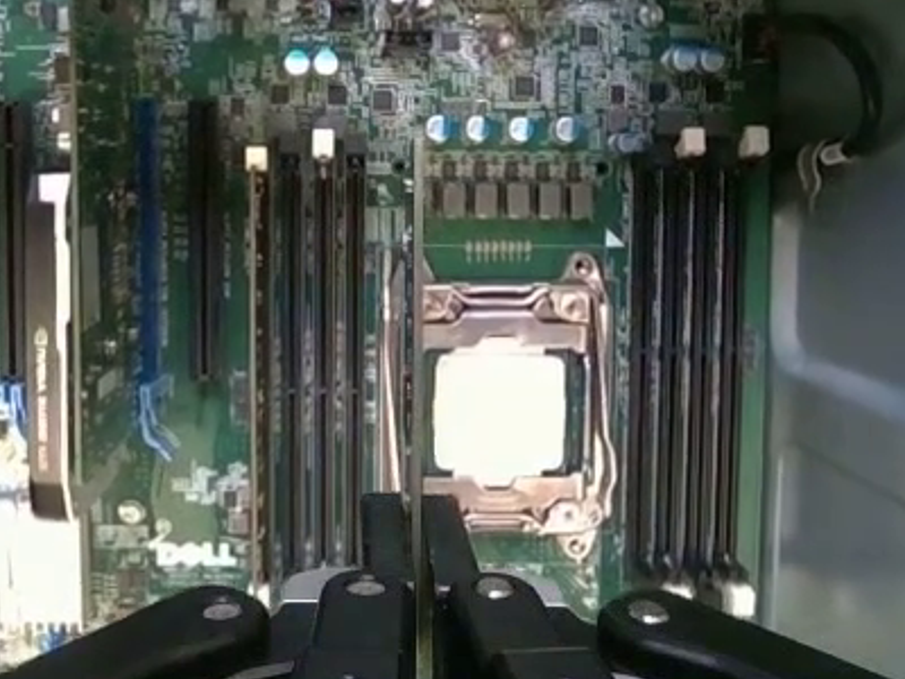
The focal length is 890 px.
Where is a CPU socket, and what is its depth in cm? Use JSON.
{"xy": [507, 404], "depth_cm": 28.9}
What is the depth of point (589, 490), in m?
0.295
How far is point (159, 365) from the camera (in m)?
0.294
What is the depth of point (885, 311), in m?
0.237
